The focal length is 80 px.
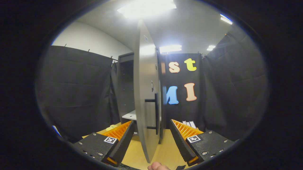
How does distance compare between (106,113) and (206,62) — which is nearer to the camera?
(206,62)

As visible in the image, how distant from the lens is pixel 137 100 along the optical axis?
0.147 metres

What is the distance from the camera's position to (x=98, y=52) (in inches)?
42.74

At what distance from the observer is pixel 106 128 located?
987mm

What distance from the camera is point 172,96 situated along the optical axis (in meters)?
0.937

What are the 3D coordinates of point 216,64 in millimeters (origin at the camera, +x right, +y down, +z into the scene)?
(749, -323, 659)

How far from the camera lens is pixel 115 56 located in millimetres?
1522

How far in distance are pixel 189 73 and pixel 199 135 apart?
991 millimetres

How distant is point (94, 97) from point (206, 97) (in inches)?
63.44

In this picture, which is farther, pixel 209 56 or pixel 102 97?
pixel 102 97

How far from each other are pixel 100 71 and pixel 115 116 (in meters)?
0.965

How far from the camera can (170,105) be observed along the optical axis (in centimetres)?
93.4

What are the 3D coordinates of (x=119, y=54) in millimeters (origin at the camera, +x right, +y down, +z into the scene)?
(-859, -963, 1644)

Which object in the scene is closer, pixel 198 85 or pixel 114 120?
pixel 198 85

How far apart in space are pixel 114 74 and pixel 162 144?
1.446m

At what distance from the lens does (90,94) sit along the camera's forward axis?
916mm

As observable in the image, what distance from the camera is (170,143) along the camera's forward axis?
513 mm
